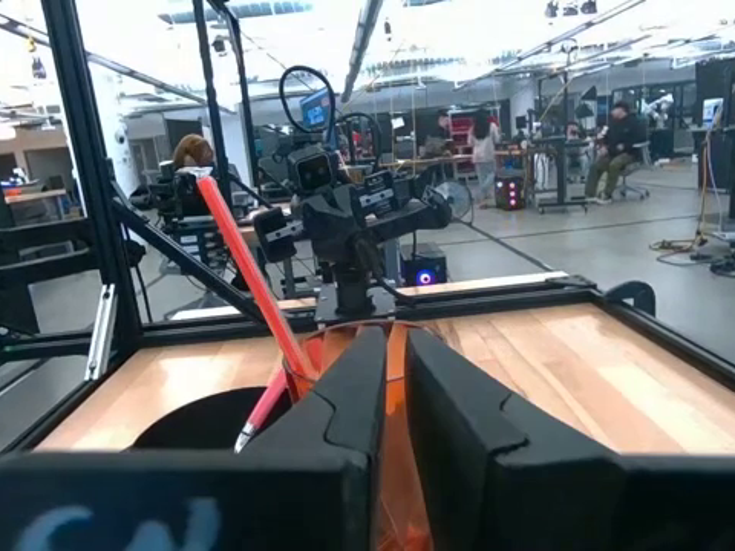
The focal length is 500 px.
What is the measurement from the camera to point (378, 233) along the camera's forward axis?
2.055ft

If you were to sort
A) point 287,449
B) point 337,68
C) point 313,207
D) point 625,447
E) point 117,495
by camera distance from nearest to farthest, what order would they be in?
point 117,495 → point 287,449 → point 625,447 → point 313,207 → point 337,68

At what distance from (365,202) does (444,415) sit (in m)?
0.563

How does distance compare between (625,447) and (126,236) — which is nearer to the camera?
(625,447)

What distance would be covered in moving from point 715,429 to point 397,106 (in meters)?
4.186

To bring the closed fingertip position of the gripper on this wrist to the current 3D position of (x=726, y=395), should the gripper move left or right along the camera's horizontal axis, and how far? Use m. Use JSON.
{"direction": "right", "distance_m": 0.338}

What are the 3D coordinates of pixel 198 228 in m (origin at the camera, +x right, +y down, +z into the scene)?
(-0.579, -0.160, 1.656)

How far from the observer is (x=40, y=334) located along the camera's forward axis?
73.2 cm

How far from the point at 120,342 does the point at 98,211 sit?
0.186m

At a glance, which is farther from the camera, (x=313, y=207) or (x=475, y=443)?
(x=313, y=207)

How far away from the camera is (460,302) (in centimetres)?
72.9

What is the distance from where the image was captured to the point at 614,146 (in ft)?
13.556

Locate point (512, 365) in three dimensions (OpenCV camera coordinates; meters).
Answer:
(0.169, 0.104, 0.582)

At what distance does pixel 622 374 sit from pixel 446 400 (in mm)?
548

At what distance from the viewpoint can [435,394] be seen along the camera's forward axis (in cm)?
7.9

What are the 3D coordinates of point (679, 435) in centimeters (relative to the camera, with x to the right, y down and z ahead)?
(26.8, 13.8, 43.0)

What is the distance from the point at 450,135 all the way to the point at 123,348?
395.5 centimetres

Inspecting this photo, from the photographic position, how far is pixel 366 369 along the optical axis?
0.082m

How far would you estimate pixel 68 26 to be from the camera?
603 mm

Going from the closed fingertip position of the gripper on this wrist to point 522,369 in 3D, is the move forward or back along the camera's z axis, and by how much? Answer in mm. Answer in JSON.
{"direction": "forward", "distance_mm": 464}

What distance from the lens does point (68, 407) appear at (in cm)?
55.2

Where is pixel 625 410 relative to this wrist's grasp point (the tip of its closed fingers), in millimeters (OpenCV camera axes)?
(239, 112, 365)

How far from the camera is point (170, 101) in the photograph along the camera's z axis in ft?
12.291

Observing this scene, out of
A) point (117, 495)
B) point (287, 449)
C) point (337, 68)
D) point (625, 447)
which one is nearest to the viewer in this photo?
point (117, 495)

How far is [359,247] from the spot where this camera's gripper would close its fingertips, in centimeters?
50.7

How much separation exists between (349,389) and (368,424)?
0.035 ft
